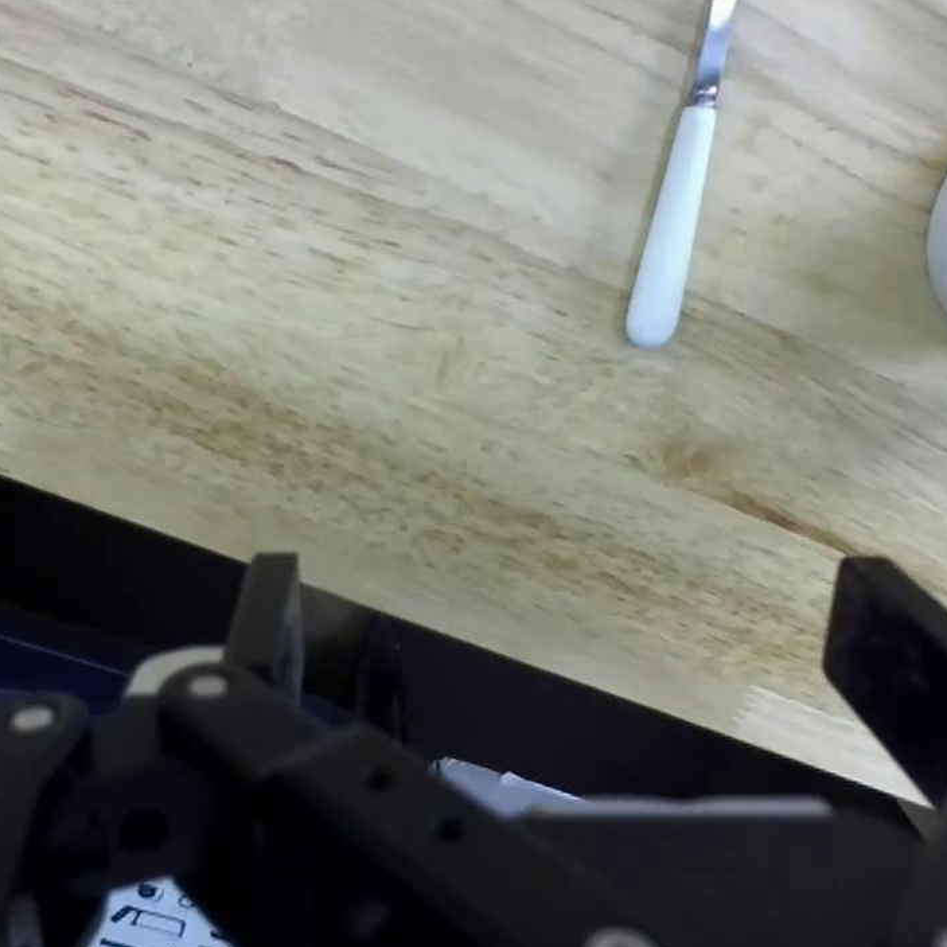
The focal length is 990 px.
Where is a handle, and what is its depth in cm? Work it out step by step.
Pixel: (658, 289)
Endpoints: (647, 347), (695, 106)
Size in pixels = √((695 − 647)² + (347 − 106)²) = 246 px
Actual size ≈ 6.1 cm
Distance from the camera = focal length × actual size / size in pixels = 990 × 6.1 / 246 = 24.5 cm
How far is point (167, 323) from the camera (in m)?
0.265
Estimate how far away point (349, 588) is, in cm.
29.6
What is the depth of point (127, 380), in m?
0.271
